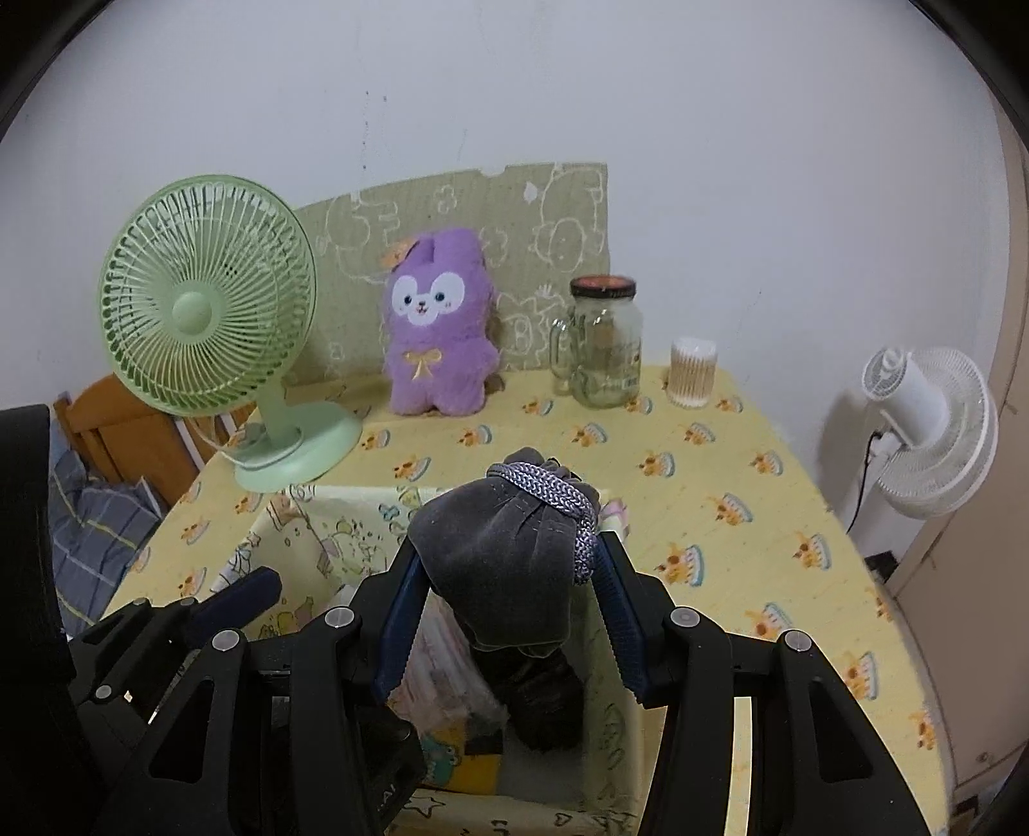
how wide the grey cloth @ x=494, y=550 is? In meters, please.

0.041 meters

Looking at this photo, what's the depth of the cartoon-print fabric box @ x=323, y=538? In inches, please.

8.9 inches

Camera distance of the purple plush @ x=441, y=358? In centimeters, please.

42.4 centimeters

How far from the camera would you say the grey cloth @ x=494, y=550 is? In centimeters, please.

10.1 centimeters

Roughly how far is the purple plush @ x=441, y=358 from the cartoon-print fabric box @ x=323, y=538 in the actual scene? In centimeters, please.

25.3 centimeters

